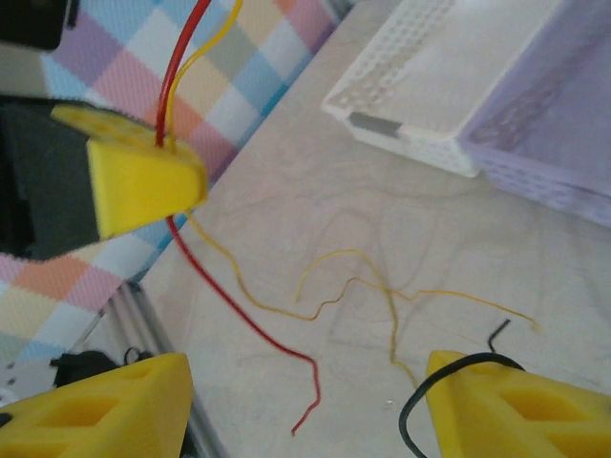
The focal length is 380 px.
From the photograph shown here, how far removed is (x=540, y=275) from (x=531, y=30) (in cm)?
31.5

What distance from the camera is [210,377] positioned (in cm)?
48.4

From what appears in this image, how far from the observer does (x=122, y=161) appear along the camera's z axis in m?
0.127

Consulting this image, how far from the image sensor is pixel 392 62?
518 mm

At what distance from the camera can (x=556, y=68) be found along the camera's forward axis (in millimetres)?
365

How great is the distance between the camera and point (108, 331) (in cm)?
68.7

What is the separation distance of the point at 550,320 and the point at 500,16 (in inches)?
15.90

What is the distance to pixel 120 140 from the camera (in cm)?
13.4

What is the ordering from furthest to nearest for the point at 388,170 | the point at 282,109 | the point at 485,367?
1. the point at 282,109
2. the point at 388,170
3. the point at 485,367

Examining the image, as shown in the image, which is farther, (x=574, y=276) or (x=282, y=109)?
(x=282, y=109)

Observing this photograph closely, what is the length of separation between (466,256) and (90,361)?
16.95 inches

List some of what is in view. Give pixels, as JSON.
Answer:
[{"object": "red cable", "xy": [251, 324]}, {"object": "black cable", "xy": [446, 371]}]

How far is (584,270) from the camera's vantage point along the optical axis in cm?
30.1

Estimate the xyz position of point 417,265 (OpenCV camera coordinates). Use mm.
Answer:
(121, 37, 390)

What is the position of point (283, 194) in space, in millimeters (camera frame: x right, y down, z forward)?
(-28, -56, 583)

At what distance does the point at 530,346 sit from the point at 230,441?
32.3 cm

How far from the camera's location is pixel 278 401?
0.409 metres

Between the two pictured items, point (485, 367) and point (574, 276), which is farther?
point (574, 276)
